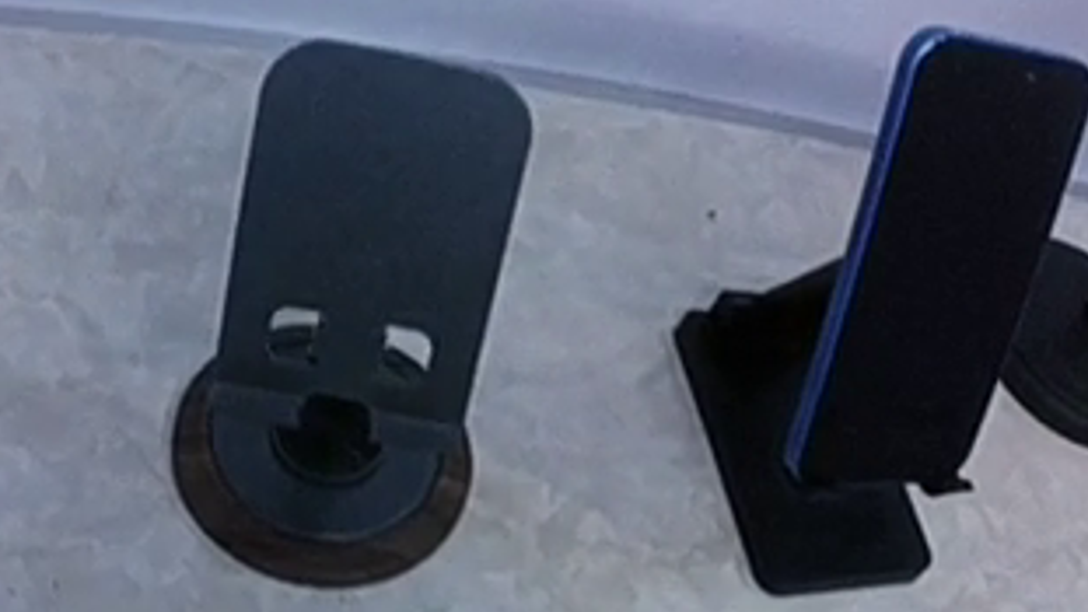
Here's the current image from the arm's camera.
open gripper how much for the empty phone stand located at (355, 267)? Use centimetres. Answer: The empty phone stand located at (355, 267): about 6.8 centimetres.
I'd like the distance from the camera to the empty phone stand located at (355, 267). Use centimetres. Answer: The camera is 31.1 centimetres from the empty phone stand located at (355, 267).
